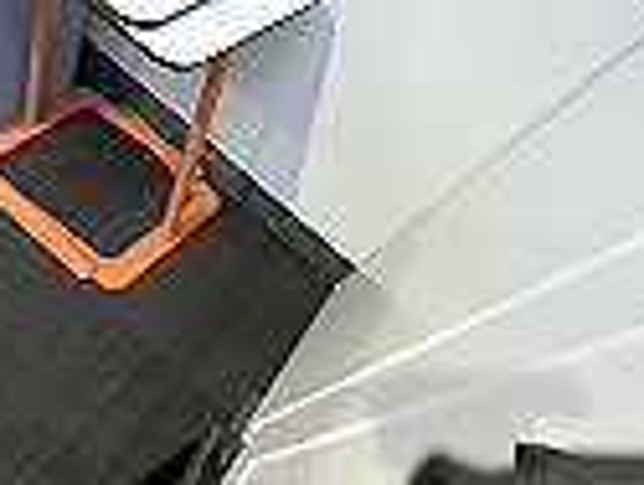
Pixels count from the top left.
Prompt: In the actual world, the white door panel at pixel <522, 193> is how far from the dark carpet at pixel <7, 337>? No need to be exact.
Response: 39 inches

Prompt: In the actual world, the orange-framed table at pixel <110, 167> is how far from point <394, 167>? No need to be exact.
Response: 28 inches

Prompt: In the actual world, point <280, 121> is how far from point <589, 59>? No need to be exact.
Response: 26 inches

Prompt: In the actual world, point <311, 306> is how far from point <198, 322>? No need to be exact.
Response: 13 inches

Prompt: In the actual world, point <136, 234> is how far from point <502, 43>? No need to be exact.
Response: 35 inches

